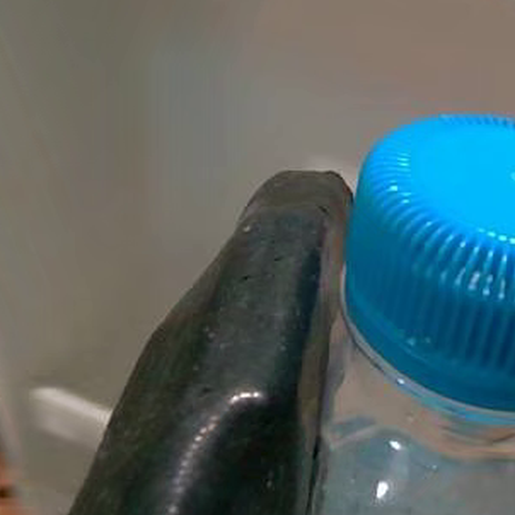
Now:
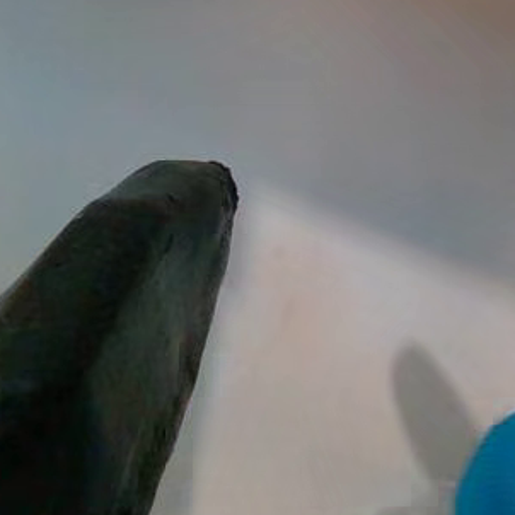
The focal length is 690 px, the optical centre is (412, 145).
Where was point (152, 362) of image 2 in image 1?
on the gripper
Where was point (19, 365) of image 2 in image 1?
on the gripper
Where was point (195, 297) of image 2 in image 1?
on the gripper
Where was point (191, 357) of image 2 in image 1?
on the gripper
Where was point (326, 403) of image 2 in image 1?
hidden
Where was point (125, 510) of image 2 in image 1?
on the gripper
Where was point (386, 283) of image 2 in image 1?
hidden
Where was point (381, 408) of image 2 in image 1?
hidden
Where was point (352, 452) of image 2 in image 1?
hidden
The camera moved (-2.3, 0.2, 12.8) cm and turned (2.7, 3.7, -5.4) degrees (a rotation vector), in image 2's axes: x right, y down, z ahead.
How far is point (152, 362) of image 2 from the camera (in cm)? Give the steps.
Match in image 1: it moves with the camera, so can't triangulate
Estimated depth ≈ 6.9 cm
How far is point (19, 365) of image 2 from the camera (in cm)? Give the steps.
Match in image 1: it moves with the camera, so can't triangulate
Estimated depth ≈ 5.5 cm
